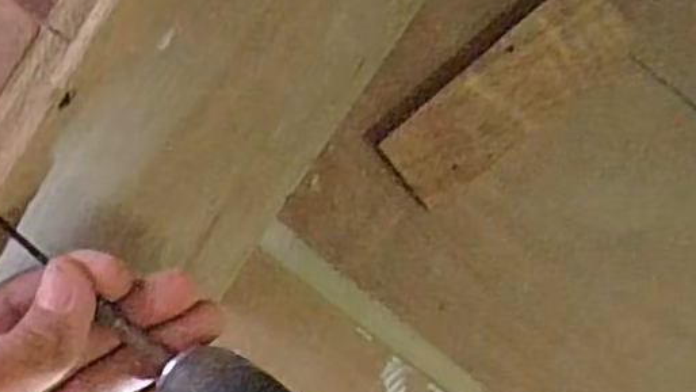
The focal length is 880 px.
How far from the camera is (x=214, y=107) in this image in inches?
19.23

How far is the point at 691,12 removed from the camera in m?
0.918

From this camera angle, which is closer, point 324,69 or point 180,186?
point 180,186

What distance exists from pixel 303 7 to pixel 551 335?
0.511 meters

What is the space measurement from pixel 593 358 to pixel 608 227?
0.137m

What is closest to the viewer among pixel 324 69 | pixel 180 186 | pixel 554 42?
pixel 180 186

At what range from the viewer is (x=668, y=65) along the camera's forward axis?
0.922 metres

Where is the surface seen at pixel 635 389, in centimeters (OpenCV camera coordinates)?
(29.7, 20.0, 88.7)

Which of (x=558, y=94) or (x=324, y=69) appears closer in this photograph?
(x=324, y=69)

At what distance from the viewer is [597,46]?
0.901 metres

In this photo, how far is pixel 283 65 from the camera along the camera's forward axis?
22.25 inches

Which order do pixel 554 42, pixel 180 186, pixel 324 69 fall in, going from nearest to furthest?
1. pixel 180 186
2. pixel 324 69
3. pixel 554 42

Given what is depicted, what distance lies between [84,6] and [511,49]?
0.650 m

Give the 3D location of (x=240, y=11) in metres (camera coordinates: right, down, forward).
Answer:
(-0.051, -0.086, 0.425)

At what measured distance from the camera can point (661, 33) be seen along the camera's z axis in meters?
0.914

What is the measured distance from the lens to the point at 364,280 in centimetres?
91.3

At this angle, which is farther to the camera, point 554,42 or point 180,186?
point 554,42

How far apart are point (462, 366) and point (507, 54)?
1.059 ft

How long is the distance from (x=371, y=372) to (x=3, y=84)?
65.7 cm

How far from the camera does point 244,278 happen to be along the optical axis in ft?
2.957

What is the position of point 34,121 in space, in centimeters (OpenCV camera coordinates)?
(-10.8, -2.5, 30.7)

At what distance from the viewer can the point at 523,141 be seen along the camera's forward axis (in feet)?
2.948

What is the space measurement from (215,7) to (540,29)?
1.870 ft
